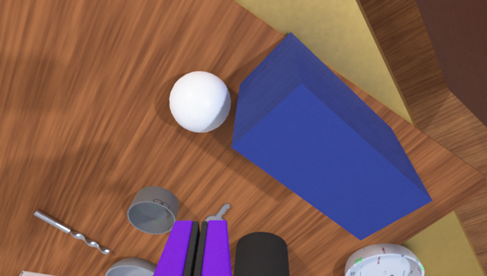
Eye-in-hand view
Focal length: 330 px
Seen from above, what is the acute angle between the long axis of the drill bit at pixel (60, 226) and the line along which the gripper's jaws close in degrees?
47°

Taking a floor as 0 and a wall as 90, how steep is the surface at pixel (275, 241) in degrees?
89°

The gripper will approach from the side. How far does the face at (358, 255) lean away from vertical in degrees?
14°

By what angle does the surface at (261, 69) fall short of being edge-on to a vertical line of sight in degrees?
0°

